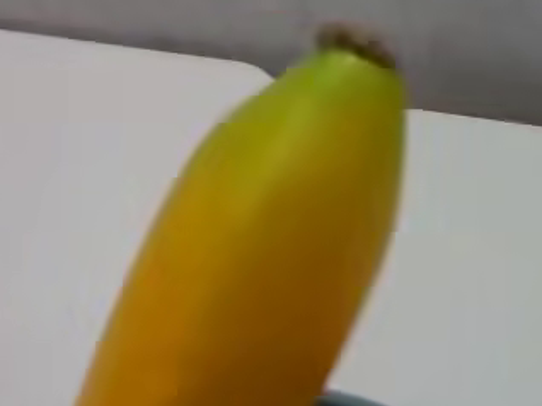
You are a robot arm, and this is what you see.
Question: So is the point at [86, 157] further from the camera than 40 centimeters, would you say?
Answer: yes

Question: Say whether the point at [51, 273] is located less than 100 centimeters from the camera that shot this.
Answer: yes

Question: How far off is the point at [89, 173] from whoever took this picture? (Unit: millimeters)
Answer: approximately 570 millimeters

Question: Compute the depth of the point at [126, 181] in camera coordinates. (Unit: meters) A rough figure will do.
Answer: approximately 0.56 meters

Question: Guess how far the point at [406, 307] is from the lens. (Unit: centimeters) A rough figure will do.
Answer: approximately 43 centimeters

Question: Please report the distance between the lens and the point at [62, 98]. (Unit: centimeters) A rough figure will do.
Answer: approximately 65 centimeters

